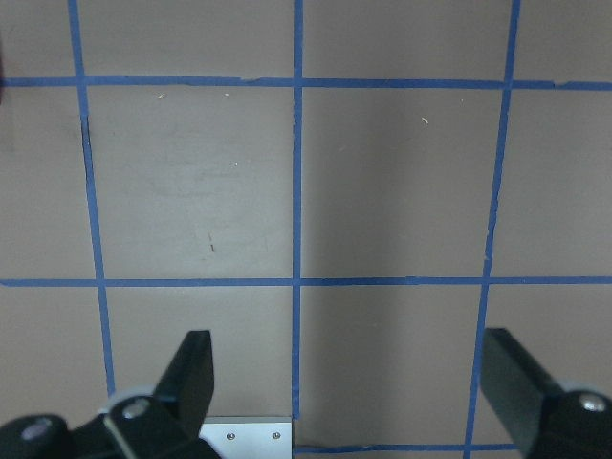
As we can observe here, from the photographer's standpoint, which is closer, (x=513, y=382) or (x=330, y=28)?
(x=513, y=382)

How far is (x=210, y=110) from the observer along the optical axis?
1.664 feet

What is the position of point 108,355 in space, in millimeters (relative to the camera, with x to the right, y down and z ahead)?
(-251, 156, 557)

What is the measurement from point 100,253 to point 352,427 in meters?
0.389

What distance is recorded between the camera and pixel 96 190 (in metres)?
0.519

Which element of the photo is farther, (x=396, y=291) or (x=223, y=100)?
(x=396, y=291)

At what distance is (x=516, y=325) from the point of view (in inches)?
22.33

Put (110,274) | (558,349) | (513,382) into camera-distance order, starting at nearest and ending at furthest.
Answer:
(513,382)
(110,274)
(558,349)

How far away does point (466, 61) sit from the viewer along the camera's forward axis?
50.9cm

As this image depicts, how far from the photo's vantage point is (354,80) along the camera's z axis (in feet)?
1.664

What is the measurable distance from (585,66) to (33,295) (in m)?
0.711

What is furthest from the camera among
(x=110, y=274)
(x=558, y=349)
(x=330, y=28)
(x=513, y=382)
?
(x=558, y=349)

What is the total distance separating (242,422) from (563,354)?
427 mm

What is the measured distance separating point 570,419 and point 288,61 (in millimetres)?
471

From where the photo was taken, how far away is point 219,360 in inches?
22.19

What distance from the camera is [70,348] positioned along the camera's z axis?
553 mm

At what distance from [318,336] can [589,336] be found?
1.153 ft

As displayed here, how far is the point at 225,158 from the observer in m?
0.517

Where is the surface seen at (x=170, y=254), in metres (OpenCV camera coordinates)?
(-0.167, 0.028, 0.536)

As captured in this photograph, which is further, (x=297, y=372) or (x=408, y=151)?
(x=297, y=372)

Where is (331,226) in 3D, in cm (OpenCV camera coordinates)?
(2.8, -0.6, 53.6)

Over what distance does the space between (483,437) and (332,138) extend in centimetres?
44.5

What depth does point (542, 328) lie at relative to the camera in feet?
1.868
